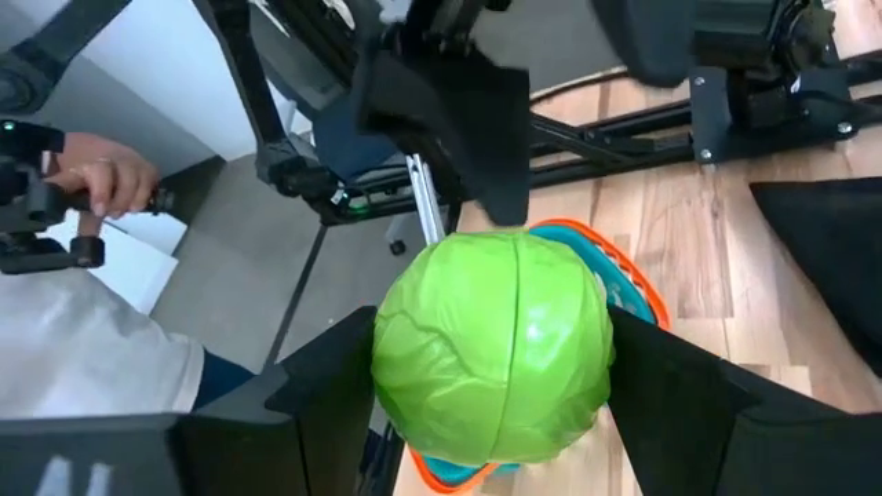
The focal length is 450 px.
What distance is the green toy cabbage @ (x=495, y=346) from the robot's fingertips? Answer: The green toy cabbage @ (x=495, y=346) is 2.7 centimeters away.
